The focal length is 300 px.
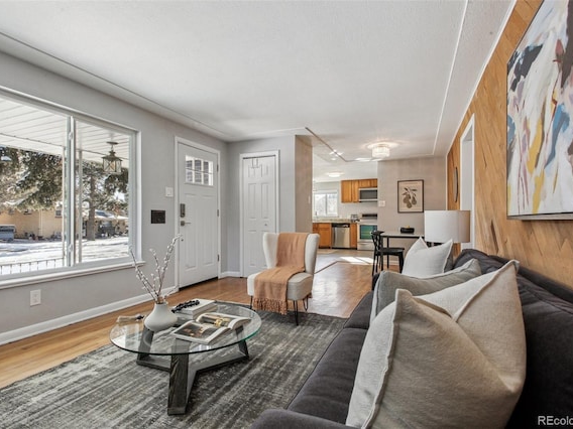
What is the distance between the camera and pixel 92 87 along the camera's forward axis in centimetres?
310

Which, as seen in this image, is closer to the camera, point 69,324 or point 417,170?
point 69,324

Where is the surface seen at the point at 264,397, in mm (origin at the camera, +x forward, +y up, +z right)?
(1747, -1064, -127)

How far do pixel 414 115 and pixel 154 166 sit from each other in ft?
11.4

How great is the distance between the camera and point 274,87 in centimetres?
314

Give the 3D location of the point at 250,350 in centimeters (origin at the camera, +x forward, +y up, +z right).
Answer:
(234, -107, -28)

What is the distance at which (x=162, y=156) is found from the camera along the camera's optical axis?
13.3 feet

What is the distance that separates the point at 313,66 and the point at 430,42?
0.95m

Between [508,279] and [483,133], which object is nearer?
[508,279]

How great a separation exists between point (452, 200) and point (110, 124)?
548cm

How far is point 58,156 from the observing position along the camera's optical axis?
2.95 meters

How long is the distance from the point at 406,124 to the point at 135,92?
3555 mm

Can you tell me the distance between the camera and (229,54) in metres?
2.51

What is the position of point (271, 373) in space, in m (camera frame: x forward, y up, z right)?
(2.02, -1.07, -0.10)

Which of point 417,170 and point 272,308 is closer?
point 272,308

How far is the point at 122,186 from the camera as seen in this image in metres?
3.59

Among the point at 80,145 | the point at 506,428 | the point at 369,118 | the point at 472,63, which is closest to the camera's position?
the point at 506,428

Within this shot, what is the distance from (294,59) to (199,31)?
0.81 m

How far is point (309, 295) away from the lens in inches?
126

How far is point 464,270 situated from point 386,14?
175 cm

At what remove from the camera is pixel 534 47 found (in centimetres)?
146

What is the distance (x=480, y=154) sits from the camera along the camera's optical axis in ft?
9.06

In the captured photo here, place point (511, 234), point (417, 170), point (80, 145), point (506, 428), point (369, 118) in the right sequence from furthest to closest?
point (417, 170)
point (369, 118)
point (80, 145)
point (511, 234)
point (506, 428)
